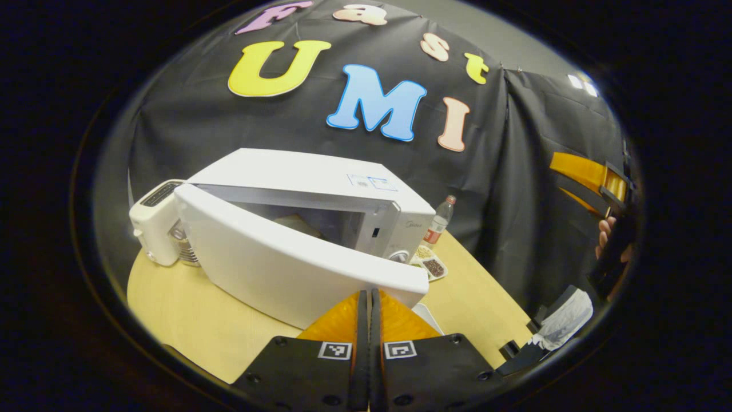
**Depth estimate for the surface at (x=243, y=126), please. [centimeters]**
45.6 centimeters

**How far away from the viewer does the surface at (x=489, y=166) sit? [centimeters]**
84.2 centimeters

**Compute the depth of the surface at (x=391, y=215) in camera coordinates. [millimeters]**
310 millimeters

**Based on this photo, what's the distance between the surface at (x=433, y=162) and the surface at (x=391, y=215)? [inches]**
24.3 inches

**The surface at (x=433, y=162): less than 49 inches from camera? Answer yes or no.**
Yes

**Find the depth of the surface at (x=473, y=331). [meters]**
0.333 meters

